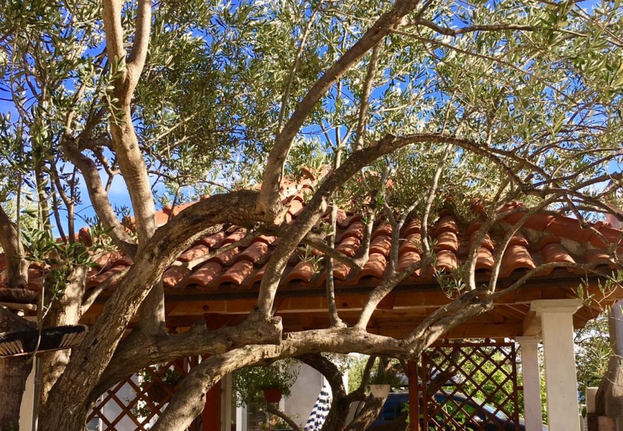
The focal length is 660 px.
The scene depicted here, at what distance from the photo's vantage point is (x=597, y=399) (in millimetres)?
9750

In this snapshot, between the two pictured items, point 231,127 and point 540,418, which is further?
point 540,418

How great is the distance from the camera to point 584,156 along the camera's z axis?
5648mm

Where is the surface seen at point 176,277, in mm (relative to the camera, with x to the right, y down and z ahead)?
(-1177, 546, 5750)

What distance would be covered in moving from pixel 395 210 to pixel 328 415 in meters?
3.60

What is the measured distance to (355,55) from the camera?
3367 millimetres

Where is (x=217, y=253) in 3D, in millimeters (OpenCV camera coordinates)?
(-615, 250, 4324)

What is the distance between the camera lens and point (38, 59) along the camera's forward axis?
427cm

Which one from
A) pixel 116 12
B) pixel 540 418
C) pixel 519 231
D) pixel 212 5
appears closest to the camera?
pixel 116 12

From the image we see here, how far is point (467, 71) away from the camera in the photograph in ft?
15.5

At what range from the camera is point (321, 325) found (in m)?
8.96

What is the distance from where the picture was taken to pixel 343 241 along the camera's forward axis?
6.27 metres

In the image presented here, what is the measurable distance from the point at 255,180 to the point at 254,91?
929mm

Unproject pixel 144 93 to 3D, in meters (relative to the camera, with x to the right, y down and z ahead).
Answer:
(-1.17, -0.85, 4.61)

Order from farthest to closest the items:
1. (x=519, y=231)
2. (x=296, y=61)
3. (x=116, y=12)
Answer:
(x=519, y=231)
(x=296, y=61)
(x=116, y=12)

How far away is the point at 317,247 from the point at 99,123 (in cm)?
238

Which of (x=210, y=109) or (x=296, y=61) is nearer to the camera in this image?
(x=296, y=61)

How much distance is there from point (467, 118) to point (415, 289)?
4.74ft

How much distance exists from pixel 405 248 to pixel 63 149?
10.1ft

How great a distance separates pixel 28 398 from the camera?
6.66 metres

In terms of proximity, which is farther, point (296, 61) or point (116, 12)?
point (296, 61)

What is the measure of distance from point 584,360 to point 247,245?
8724 millimetres

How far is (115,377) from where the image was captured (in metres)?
3.67
